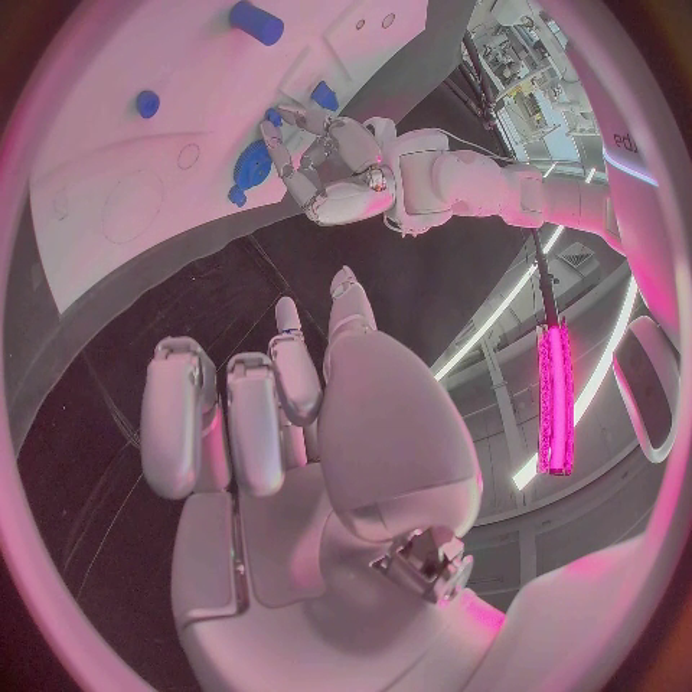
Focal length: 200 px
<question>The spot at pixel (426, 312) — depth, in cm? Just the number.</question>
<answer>100.6</answer>
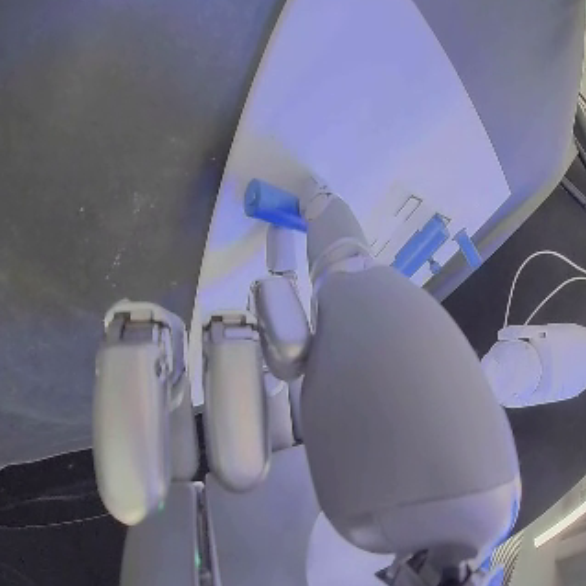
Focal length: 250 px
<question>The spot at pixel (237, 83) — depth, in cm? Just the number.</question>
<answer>7.9</answer>
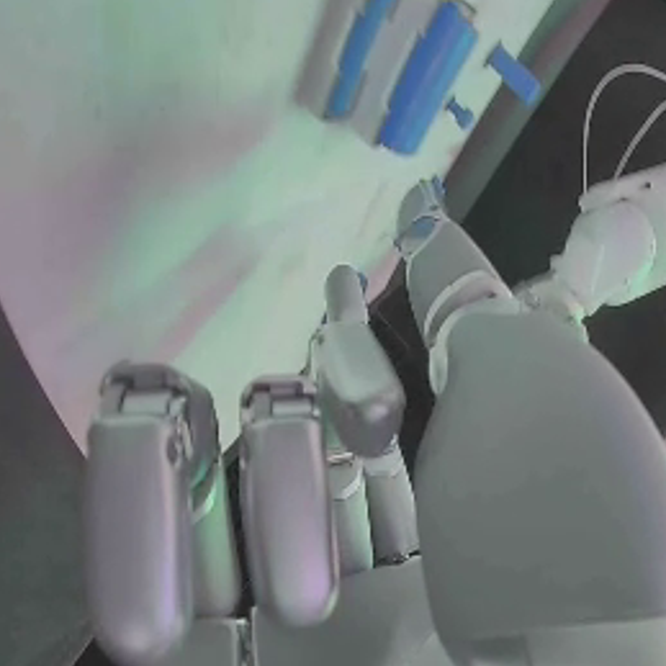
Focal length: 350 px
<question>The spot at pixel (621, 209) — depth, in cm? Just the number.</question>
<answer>27.7</answer>
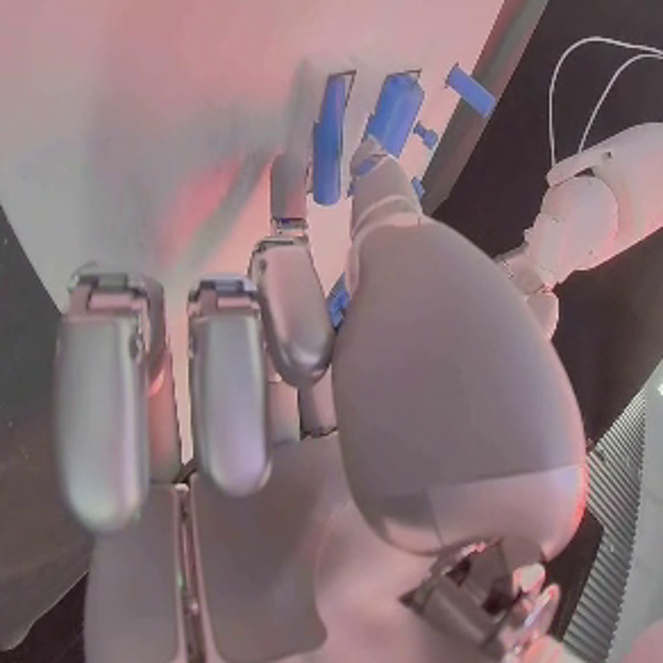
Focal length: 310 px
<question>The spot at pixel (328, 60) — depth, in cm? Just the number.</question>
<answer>11.0</answer>
